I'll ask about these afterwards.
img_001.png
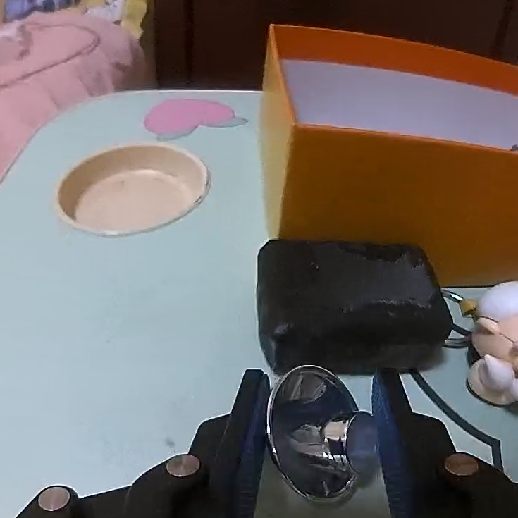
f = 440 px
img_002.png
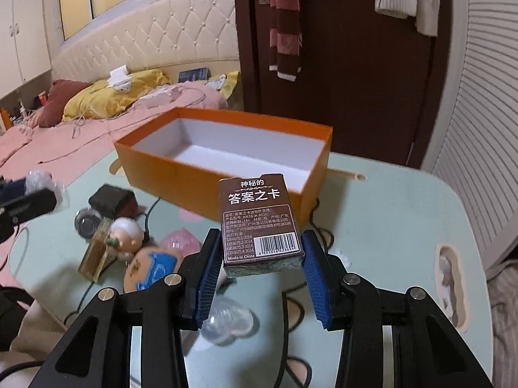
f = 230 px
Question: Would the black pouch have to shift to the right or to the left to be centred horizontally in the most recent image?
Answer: Right

